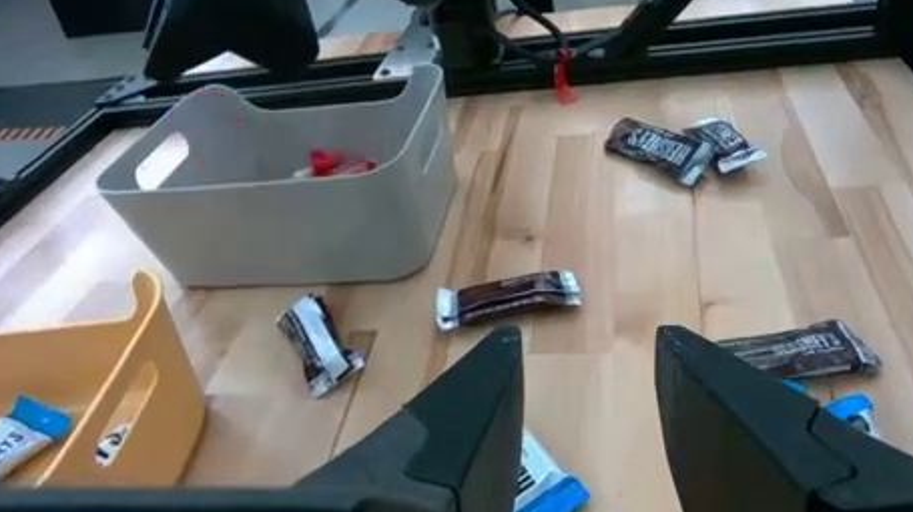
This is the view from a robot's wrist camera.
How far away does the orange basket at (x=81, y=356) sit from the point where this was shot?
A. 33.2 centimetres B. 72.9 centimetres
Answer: A. 33.2 centimetres
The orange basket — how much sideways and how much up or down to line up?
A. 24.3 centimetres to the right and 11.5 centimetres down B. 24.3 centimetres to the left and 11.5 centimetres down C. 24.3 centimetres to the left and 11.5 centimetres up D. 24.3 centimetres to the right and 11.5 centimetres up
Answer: B. 24.3 centimetres to the left and 11.5 centimetres down
